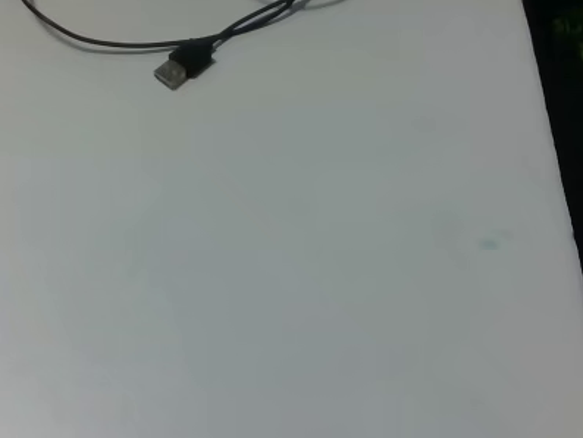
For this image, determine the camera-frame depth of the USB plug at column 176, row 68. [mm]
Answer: approximately 457 millimetres
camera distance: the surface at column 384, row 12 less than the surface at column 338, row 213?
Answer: no
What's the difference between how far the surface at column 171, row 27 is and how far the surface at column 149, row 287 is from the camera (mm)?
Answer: approximately 83 millimetres
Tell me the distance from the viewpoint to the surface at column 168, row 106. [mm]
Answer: approximately 447 millimetres
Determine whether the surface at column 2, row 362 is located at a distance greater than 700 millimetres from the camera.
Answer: no
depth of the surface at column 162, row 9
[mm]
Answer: approximately 482 millimetres
